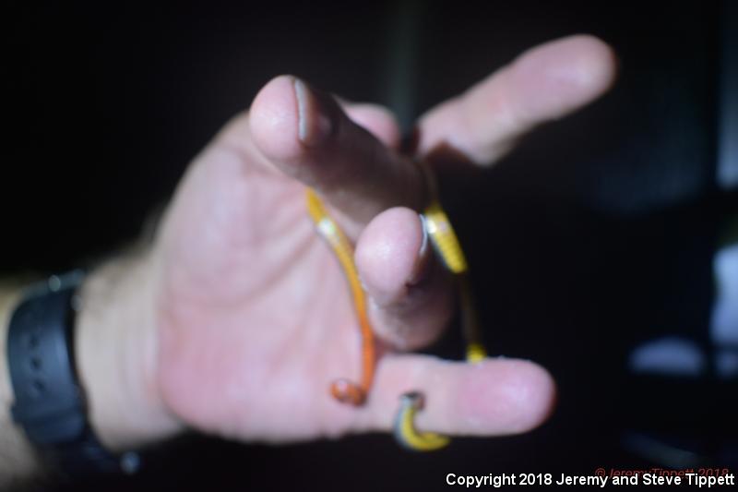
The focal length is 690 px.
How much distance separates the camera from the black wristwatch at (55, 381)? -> around 233 millimetres
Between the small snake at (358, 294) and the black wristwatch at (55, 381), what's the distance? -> around 122 millimetres
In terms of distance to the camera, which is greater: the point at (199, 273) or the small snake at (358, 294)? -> the point at (199, 273)
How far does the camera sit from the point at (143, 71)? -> around 333 millimetres
